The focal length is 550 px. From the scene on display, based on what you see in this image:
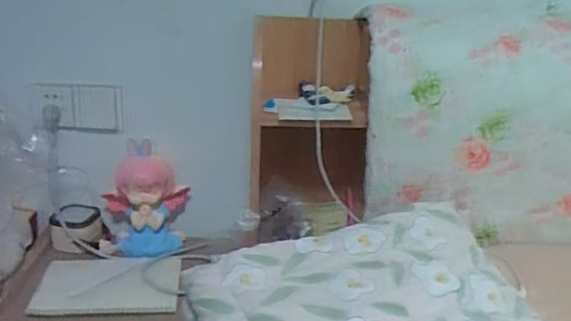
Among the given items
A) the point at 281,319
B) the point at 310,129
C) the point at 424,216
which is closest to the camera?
the point at 281,319

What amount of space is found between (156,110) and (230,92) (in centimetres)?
20.9

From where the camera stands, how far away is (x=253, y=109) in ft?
3.051

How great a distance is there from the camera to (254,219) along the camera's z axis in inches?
38.34

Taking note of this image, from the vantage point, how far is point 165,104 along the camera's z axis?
3.462 ft

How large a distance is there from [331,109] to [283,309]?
1.316ft

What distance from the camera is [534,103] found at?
903 millimetres

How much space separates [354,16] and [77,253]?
70.8cm

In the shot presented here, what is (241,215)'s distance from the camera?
37.58 inches

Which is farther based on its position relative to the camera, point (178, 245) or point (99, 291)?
point (178, 245)

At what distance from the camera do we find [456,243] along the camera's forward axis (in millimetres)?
793

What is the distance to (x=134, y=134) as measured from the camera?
109.4cm

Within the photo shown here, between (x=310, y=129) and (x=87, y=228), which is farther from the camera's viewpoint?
(x=87, y=228)

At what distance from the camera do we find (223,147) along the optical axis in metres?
1.033

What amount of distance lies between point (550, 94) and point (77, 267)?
91.3 centimetres

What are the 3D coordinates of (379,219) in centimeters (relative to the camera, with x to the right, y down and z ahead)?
(14.1, 8.8, 82.5)

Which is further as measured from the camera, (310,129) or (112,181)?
(112,181)

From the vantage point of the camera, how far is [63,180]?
1126 mm

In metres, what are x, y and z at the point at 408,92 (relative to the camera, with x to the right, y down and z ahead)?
(0.196, -0.107, 0.875)

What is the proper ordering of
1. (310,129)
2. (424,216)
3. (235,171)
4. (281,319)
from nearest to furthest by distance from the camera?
(281,319) < (424,216) < (310,129) < (235,171)

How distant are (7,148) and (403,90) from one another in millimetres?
709

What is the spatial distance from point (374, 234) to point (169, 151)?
0.492 meters

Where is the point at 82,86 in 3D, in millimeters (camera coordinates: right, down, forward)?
(-407, -149, 1106)
